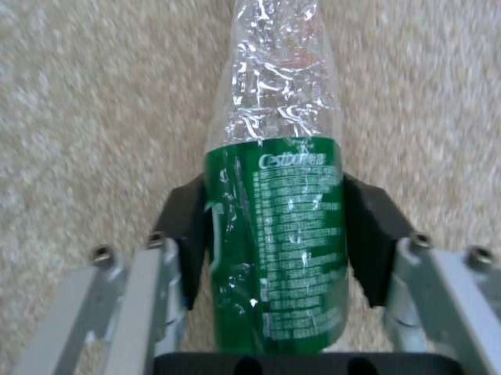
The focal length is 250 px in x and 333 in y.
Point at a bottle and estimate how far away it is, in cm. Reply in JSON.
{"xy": [274, 170], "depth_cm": 9.8}
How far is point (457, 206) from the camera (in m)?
0.181
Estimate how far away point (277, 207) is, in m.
0.097
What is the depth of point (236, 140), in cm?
10.0
